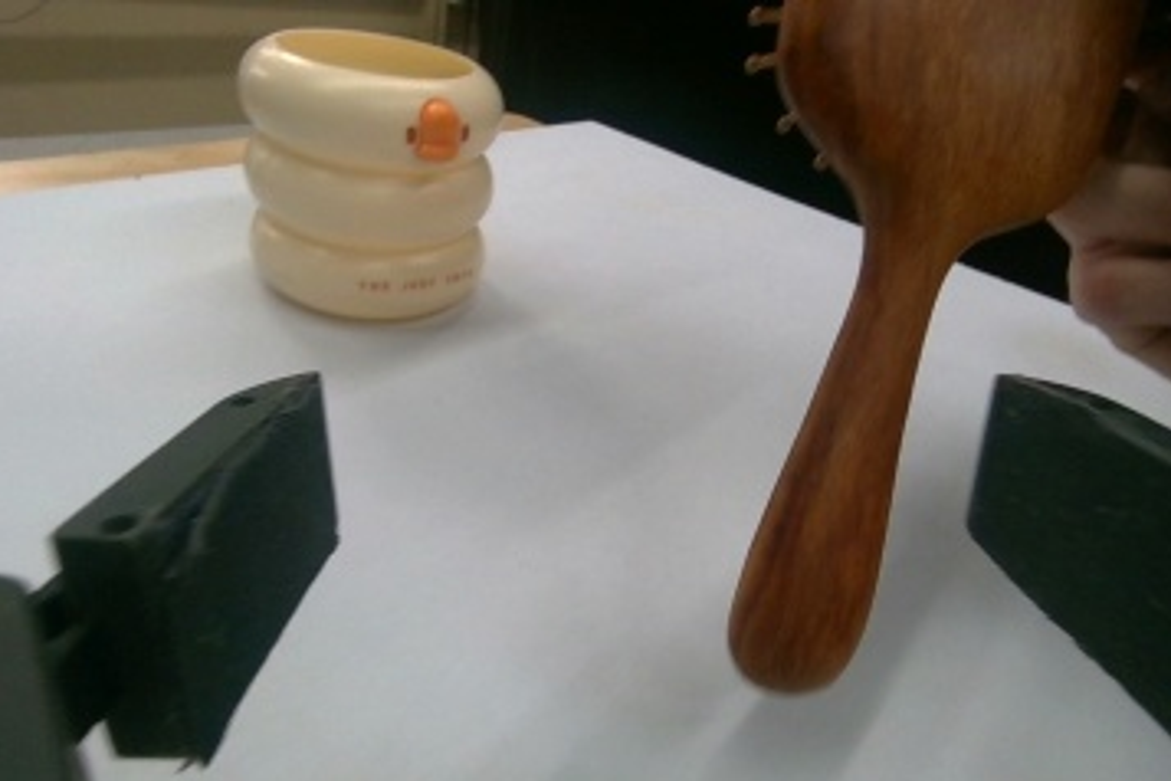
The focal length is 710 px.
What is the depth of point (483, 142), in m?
0.286
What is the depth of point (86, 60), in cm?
130.8
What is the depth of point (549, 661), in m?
0.187
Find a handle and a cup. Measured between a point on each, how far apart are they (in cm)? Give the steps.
Handle: at (851, 477), depth ≈ 14.0 cm
Cup: at (369, 175), depth ≈ 27.1 cm
Offset across the image ≈ 16.6 cm
Depth offset = 27.1 - 14.0 = 13.1 cm
Straight-line distance = √(offset across the image² + depth offset²) = √(16.6² + 13.1²) = 21.1 cm
